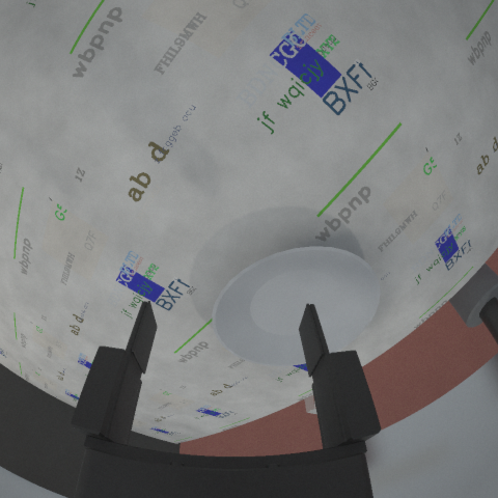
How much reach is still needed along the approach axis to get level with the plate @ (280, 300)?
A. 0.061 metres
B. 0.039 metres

A

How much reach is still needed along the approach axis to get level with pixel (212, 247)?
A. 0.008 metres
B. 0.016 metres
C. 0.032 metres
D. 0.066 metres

D

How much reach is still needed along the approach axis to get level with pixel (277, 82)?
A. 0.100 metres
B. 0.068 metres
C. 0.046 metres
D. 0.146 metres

B

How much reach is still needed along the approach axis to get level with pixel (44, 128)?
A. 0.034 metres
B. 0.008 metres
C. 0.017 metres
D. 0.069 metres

D

